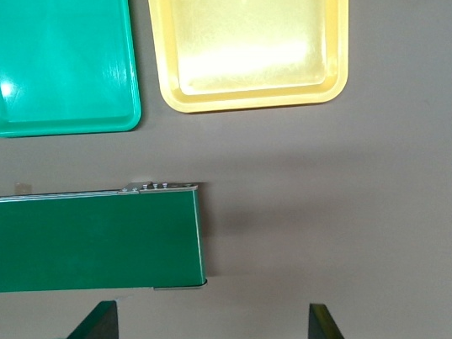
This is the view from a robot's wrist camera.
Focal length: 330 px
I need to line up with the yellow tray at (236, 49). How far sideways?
1.2 centimetres to the right, roughly.
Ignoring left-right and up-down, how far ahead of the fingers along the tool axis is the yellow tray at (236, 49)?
About 33.6 centimetres along the axis.
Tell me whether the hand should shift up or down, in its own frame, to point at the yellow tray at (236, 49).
Move up.
